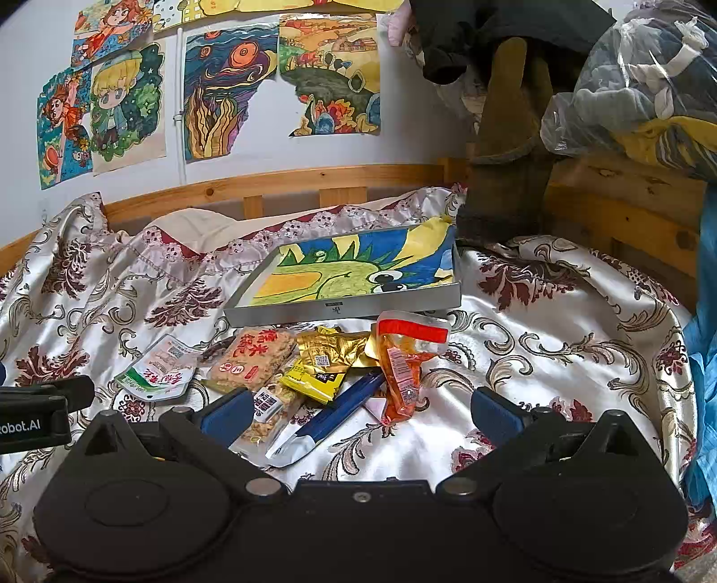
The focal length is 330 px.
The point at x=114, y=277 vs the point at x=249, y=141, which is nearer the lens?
Of the point at x=114, y=277 and the point at x=249, y=141, the shallower in depth is the point at x=114, y=277.
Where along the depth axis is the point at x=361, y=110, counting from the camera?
The picture puts the point at x=361, y=110 at a depth of 76.8 cm.
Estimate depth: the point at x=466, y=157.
The depth of the point at x=466, y=157 is 84.8 cm.
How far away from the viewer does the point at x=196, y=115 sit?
Along the camera's viewing axis, the point at x=196, y=115 is 69.1 cm out.
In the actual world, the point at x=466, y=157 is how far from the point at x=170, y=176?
The vector from the point at x=466, y=157 to the point at x=170, y=176 has a length of 81.9 cm.
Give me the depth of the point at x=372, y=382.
Looking through the camera, the point at x=372, y=382 is about 32.7 cm away.
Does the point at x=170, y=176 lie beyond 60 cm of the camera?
Yes.
